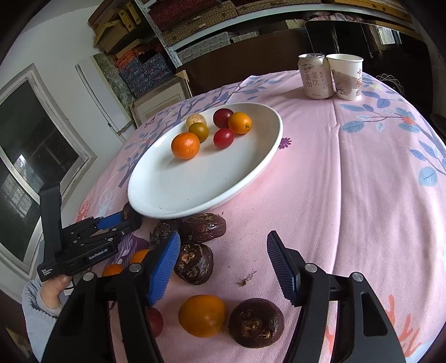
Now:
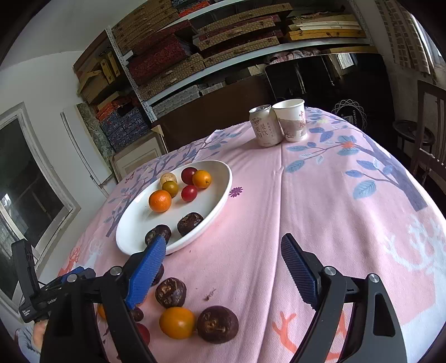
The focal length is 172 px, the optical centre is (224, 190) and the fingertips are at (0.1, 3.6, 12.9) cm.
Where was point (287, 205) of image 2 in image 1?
[349, 170]
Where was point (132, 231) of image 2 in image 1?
[148, 182]
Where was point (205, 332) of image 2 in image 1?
[241, 336]
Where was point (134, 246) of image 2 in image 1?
[149, 201]
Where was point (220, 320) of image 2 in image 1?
[265, 323]
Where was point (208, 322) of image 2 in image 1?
[247, 322]
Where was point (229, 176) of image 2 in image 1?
[280, 123]
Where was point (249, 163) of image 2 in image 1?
[296, 113]
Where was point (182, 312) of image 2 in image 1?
[210, 301]
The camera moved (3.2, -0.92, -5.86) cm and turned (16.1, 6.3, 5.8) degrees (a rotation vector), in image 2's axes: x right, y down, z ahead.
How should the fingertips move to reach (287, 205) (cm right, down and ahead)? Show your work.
Match in image 1: (349, 170)
Lens distortion: too large to triangulate
Estimated depth ≈ 22.5 cm
Right of the camera ≈ 8.7 cm
Down from the camera ≈ 2.0 cm
Offset = (right, down, depth) − fingertips = (8.7, 2.0, 22.5) − (0.1, 3.6, 12.9) = (8.6, -1.6, 9.6) cm
Is that point where the fingertips would close? no
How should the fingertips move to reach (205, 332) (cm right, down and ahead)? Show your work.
Match in image 1: (241, 336)
Lens distortion: significant, but it mostly cancels in the depth
Corrected for the turn = (241, 336) rotated by (-16.1, -6.3, -5.8) degrees = (248, 443)
Parallax in y = 443 − 332 = 111 px
Pixels from centre = 443 − 190 = 253 px
Depth = (focal length × move down − pixels from centre × move ahead) / parallax = (172 × (-0.92) − 253 × (-5.86)) / 111 = (-158.24 − (-1482.58)) / 111 = 1324.34 / 111 = 11.9 cm
Right of the camera ≈ -1.8 cm
Down from the camera ≈ 13.2 cm
Offset = (right, down, depth) − fingertips = (-1.8, 13.2, 11.9) − (0.1, 3.6, 12.9) = (-1.9, 9.6, -1.0) cm
Is that point where the fingertips would close? no
